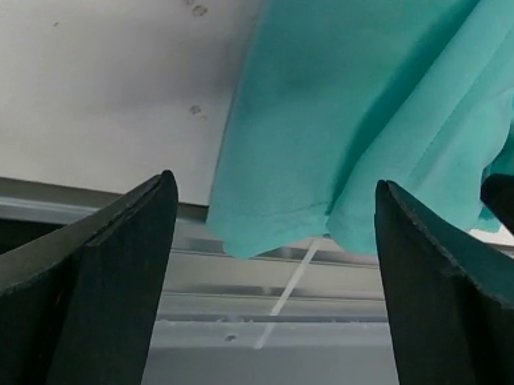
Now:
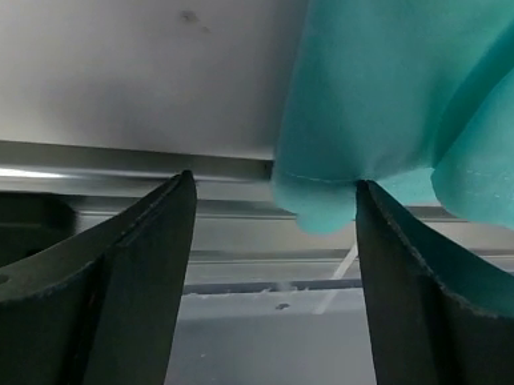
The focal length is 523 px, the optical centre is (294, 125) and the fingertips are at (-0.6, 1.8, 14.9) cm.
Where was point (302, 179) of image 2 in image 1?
[235, 215]
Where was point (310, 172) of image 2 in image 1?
[241, 209]
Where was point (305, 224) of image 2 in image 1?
[240, 256]
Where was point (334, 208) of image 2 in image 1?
[259, 242]
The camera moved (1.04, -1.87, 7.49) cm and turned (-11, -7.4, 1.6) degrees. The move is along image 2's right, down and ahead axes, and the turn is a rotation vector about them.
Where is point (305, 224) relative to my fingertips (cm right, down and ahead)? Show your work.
Same point in image 1: (240, 256)
Lens distortion: small
Without the rotation = (240, 256) rotated by (11, 7.4, -1.6) degrees = (311, 153)
Disparity in y = 153 - 224 = -71 px
Pixels from centre = 153 - 125 = 28 px
Depth = (focal length * move down - pixels from centre * move ahead) / disparity = (523 * (-1.87) - 28 * 7.49) / (-71) = (-978.01 - 209.72) / (-71) = -1187.73 / (-71) = 16.7 cm
Right of the camera = (x - centre x) * depth / focal length = (305 - 294) * 16.7 / 523 = 0.4 cm
Down from the camera = (y - centre y) * depth / focal length = (224 - 125) * 16.7 / 523 = 3.2 cm
Offset = (right, down, depth) - fingertips = (0.4, 3.2, 16.7) - (-0.6, 1.8, 14.9) = (1.0, 1.4, 1.8) cm
Would the fingertips close on that exact spot? no
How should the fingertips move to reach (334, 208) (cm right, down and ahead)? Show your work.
Same point in image 1: (259, 242)
Lens distortion: small
Without the rotation = (259, 242) rotated by (11, 7.4, -1.6) degrees = (329, 140)
Disparity in y = 140 - 208 = -68 px
Pixels from centre = 140 - 125 = 15 px
Depth = (focal length * move down - pixels from centre * move ahead) / disparity = (523 * (-1.87) - 15 * 7.49) / (-68) = (-978.01 - 112.35) / (-68) = -1090.36 / (-68) = 16.0 cm
Right of the camera = (x - centre x) * depth / focal length = (334 - 294) * 16.0 / 523 = 1.2 cm
Down from the camera = (y - centre y) * depth / focal length = (208 - 125) * 16.0 / 523 = 2.5 cm
Offset = (right, down, depth) - fingertips = (1.2, 2.5, 16.0) - (-0.6, 1.8, 14.9) = (1.8, 0.7, 1.1) cm
Would the fingertips close on that exact spot? maybe
